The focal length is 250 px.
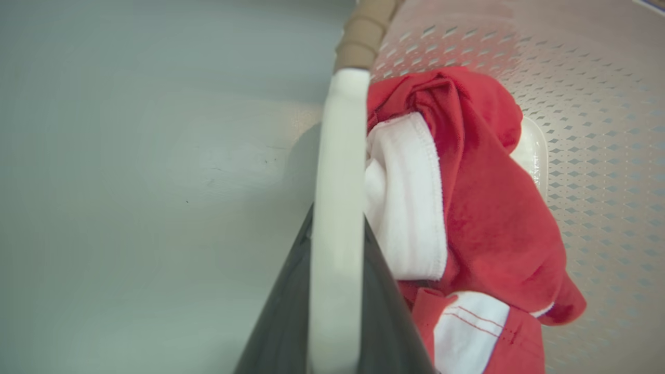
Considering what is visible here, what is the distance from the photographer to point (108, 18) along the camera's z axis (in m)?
0.207

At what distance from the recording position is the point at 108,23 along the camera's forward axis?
207 mm

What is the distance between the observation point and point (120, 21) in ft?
0.686

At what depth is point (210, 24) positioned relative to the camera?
0.221 m

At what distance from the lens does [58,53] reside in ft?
0.649

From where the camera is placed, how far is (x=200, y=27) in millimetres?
219

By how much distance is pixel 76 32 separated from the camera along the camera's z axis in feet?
0.659
